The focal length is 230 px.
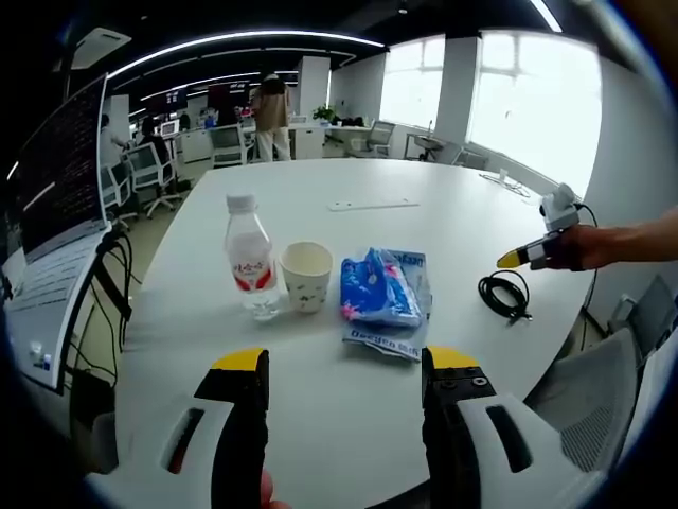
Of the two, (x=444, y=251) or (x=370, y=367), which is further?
(x=444, y=251)

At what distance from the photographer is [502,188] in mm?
1136

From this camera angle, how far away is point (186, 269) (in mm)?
340

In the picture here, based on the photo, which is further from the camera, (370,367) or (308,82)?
(308,82)

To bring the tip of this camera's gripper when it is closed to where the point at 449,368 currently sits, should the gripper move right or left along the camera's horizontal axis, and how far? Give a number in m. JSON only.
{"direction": "right", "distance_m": 0.051}

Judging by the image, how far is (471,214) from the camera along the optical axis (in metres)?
0.66

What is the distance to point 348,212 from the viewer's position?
0.57m

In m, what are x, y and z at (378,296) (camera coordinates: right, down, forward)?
(0.044, 0.059, 0.295)

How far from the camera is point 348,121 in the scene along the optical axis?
129.14 inches

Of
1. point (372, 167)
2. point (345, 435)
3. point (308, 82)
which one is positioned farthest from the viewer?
point (308, 82)

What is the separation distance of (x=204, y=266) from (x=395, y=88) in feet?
15.38

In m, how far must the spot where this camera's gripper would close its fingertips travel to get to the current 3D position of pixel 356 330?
0.15

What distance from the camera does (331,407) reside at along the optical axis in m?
0.20

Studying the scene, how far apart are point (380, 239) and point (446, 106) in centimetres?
318.4

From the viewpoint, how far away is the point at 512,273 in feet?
1.35

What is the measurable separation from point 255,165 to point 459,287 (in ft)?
3.13

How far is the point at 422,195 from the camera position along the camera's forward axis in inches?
29.06

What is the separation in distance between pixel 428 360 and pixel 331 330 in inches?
7.79

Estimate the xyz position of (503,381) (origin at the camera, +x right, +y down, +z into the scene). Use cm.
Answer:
(21.5, 17.5, 21.1)

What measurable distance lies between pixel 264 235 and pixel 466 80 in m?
3.32

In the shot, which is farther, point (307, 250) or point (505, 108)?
point (505, 108)

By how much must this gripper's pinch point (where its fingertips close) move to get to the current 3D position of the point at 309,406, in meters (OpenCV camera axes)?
(-0.036, 0.112, 0.070)

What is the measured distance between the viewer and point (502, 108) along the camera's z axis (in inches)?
68.98

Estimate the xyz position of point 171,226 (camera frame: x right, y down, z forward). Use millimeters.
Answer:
(-463, -69, 457)

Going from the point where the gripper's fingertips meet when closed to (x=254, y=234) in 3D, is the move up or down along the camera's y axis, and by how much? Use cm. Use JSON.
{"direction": "up", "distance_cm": 6.9}

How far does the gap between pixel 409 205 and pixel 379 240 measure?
0.24 meters

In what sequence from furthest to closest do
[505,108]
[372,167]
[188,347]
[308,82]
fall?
1. [308,82]
2. [505,108]
3. [372,167]
4. [188,347]
